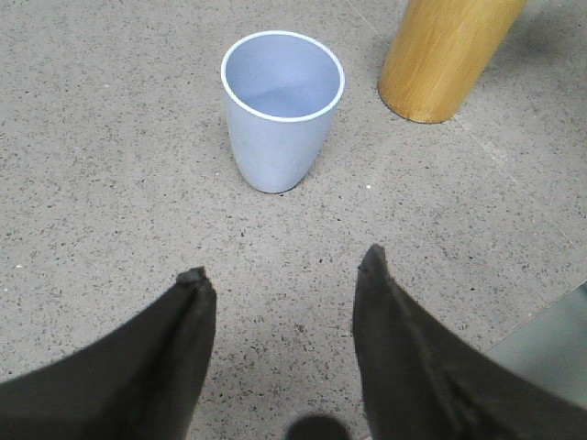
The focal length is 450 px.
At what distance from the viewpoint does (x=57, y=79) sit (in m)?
0.399

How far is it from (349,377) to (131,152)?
0.787ft

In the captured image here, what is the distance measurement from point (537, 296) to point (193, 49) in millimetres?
369

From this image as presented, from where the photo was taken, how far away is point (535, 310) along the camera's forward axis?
335mm

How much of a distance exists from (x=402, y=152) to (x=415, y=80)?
6.2 cm

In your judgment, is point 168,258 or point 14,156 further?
point 14,156

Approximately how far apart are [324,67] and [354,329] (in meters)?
0.219

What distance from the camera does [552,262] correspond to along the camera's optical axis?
14.07 inches

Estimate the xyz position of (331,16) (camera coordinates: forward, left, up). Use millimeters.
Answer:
(487, -40, 198)

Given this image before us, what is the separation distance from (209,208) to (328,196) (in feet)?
0.315

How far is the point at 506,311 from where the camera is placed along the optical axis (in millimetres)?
332

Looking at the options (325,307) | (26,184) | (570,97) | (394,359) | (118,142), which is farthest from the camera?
(570,97)

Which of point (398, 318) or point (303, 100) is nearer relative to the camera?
point (398, 318)

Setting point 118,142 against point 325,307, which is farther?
point 118,142

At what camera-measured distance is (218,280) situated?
319 millimetres

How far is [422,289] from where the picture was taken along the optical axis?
0.334 meters

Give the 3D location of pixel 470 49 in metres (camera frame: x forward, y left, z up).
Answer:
(0.346, -0.134, 0.114)

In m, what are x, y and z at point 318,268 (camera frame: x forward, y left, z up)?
(0.333, -0.018, -0.051)

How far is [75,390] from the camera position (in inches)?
2.56

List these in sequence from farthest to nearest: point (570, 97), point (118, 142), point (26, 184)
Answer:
point (570, 97), point (118, 142), point (26, 184)

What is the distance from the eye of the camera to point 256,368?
0.958ft

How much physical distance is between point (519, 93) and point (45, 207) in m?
0.441

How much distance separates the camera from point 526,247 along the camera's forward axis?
362 millimetres
